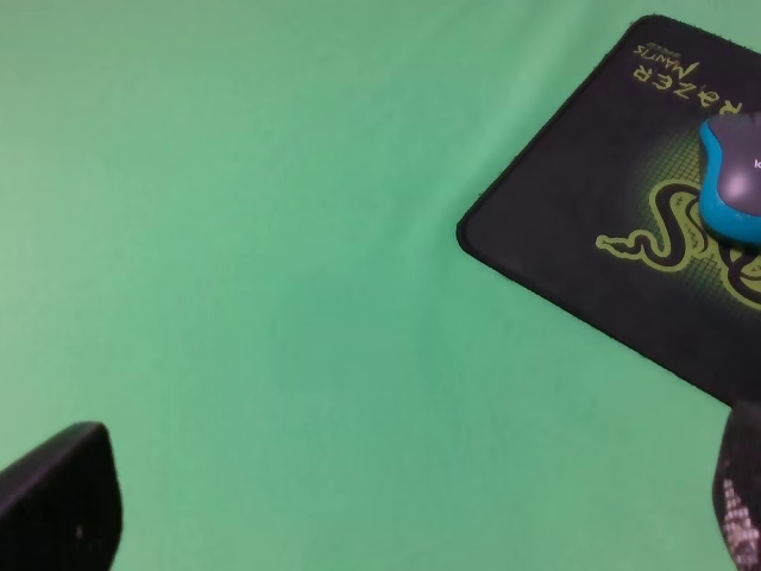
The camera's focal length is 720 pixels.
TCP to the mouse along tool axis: 12.5 inches
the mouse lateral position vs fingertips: 7.7 inches right
